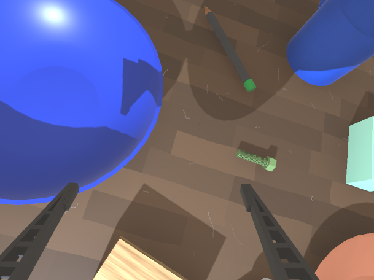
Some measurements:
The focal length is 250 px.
What's the horizontal offset of the mug at (332, 41) from the tool tip in this view? Roughly is fine. Right by 159 mm.
Estimate depth: the bolt at (258, 159). Roughly is fine. 245 mm.
What's the spacing between the jaw tips and the bowl at (62, 96)? Roughly is fine. 140 mm.
Side offset from my fingertips to the bolt at (258, 159)? Roughly is fine. Right by 89 mm.
